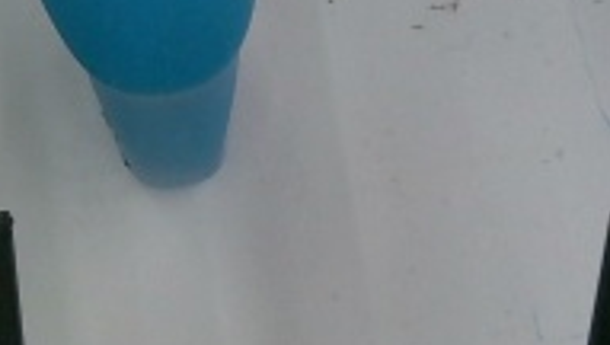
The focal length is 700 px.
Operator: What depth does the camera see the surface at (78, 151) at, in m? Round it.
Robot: Looks like 0.30 m.
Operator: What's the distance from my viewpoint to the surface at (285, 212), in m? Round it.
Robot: Looks like 0.30 m.
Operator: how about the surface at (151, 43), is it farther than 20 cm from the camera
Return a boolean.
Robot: false
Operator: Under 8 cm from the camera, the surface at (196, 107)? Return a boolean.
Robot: false
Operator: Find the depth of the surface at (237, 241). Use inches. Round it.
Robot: Estimated at 12 in.
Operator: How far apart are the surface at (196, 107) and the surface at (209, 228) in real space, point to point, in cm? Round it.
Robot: Around 12 cm.
